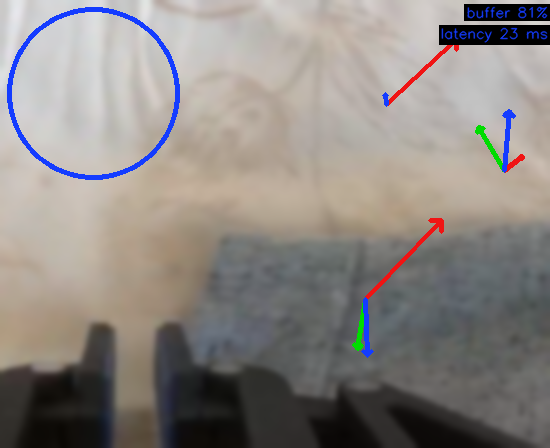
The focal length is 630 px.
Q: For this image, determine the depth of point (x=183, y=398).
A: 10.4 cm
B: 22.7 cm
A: A: 10.4 cm
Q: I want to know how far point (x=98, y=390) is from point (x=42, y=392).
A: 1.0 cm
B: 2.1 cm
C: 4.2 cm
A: A: 1.0 cm
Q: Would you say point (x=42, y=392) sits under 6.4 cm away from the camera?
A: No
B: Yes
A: A: No
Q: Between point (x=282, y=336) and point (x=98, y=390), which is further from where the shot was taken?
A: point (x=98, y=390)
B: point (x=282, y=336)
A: B: point (x=282, y=336)
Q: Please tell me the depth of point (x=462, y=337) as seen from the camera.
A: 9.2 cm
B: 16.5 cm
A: B: 16.5 cm
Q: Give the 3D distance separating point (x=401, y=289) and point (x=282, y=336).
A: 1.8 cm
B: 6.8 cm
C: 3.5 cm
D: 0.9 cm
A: C: 3.5 cm
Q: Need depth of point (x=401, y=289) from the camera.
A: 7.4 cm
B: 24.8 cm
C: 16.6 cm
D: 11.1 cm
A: C: 16.6 cm
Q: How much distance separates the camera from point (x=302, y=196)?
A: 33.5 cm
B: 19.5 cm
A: B: 19.5 cm
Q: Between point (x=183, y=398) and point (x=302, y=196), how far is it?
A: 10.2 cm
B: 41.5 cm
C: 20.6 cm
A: A: 10.2 cm
